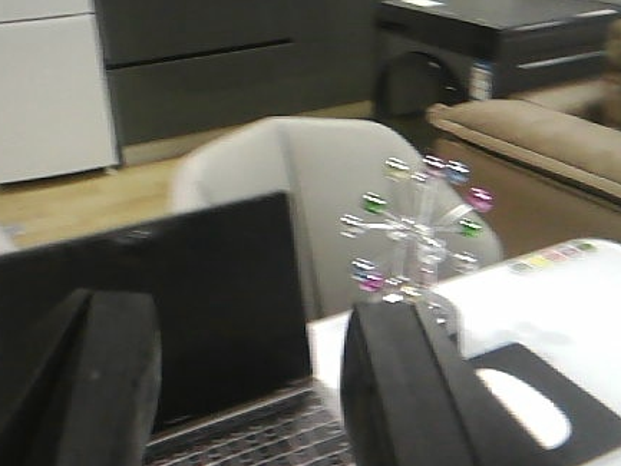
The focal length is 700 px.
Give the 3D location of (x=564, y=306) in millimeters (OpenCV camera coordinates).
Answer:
(301, 86, 879)

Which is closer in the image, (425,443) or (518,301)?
(425,443)

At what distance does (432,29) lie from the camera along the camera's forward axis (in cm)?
212.2

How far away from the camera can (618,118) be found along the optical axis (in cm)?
181.1

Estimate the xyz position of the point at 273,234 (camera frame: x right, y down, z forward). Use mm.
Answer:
(-36, 1, 684)

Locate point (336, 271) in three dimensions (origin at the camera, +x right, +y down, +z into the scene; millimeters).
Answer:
(37, 56, 1043)

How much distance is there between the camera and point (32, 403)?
0.079m

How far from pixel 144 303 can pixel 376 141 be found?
94.8 cm

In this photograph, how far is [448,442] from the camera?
0.082m

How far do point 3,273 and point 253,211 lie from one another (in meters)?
0.228

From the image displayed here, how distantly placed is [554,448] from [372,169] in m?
0.474

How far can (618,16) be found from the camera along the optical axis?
2.016 meters

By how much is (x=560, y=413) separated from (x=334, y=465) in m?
0.217

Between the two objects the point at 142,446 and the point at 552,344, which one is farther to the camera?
the point at 552,344

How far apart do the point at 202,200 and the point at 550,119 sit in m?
1.013

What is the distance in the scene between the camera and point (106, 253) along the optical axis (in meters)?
0.606

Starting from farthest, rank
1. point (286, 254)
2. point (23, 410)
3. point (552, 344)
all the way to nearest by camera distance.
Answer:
1. point (552, 344)
2. point (286, 254)
3. point (23, 410)

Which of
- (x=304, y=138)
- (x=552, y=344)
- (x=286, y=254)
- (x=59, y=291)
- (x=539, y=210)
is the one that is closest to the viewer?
(x=59, y=291)

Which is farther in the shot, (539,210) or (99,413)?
(539,210)

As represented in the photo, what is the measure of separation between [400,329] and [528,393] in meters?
0.652

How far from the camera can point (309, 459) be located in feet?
2.141

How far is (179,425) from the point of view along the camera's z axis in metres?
0.690

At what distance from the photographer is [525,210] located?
65.07 inches
